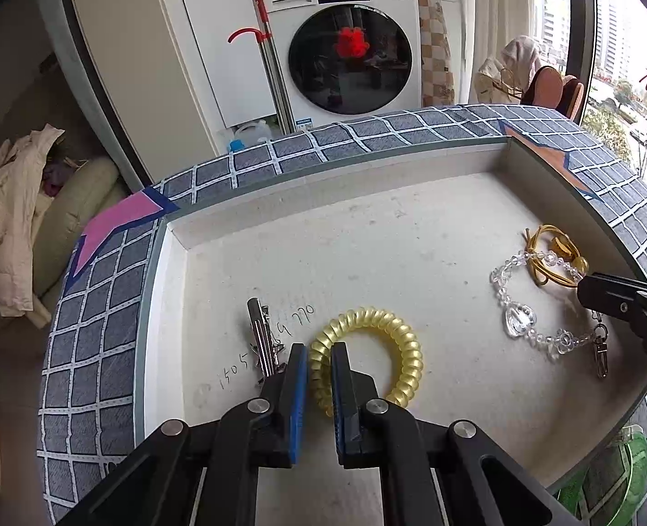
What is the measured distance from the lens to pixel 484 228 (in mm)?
168

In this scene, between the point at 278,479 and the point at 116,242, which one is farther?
the point at 116,242

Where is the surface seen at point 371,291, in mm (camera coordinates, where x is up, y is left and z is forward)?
(-15, -26, 150)

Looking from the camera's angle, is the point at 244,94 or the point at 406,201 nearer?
the point at 406,201

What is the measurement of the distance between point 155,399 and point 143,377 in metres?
0.01

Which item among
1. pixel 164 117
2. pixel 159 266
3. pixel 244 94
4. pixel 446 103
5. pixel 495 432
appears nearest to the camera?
pixel 495 432

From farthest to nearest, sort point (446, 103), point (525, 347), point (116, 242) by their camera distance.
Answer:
1. point (446, 103)
2. point (116, 242)
3. point (525, 347)

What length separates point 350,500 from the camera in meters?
0.09

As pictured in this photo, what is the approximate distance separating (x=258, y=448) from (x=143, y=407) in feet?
0.25

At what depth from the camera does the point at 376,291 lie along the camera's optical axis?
150 mm

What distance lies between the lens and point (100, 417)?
0.396ft

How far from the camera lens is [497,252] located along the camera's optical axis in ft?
0.51

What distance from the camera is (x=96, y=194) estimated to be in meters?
0.61

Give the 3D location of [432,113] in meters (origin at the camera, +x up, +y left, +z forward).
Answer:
(0.181, -0.130, 0.288)

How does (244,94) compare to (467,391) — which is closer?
(467,391)

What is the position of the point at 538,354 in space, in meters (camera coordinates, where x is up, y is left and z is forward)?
(-0.046, -0.113, 0.110)

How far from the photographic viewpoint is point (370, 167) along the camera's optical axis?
186 millimetres

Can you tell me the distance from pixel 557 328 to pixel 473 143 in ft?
0.49

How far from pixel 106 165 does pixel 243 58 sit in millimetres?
624

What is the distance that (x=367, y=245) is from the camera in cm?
17.1

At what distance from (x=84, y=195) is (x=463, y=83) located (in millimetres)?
1610

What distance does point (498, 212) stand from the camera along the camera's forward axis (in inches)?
6.93

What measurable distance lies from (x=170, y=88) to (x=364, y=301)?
838 mm
